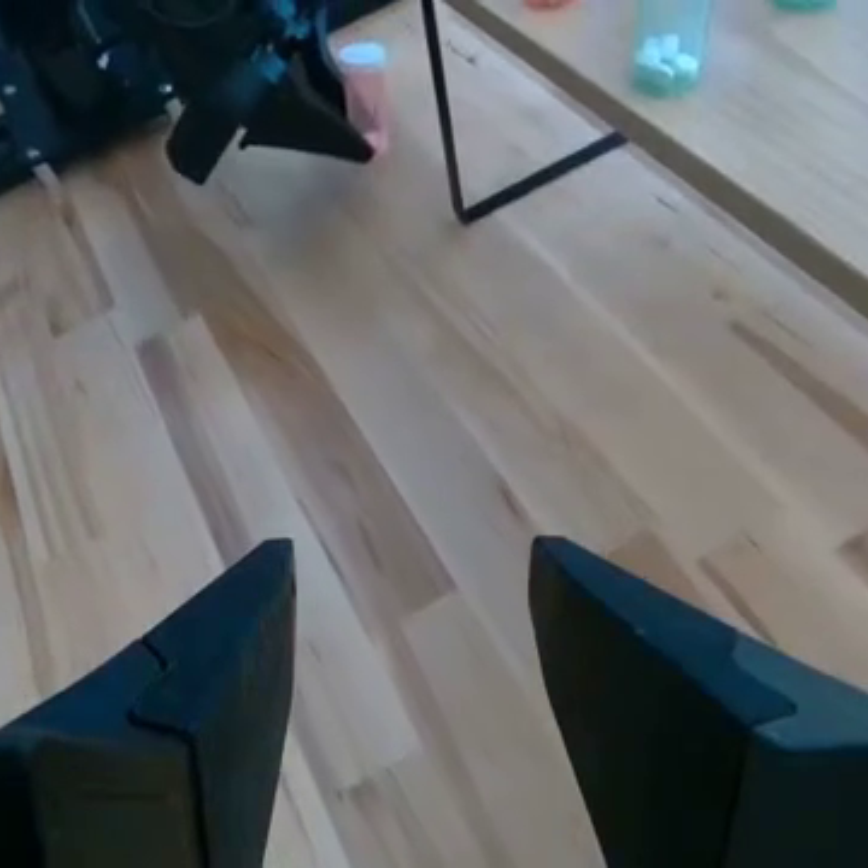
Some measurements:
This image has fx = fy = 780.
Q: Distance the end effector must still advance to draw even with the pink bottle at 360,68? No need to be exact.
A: 43 centimeters.
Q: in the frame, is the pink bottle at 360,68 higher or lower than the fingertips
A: Higher.
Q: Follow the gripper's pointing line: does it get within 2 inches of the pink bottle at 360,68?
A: Nope.
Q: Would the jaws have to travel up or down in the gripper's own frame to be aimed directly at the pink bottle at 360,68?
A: Up.
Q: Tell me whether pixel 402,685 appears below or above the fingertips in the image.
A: Below.
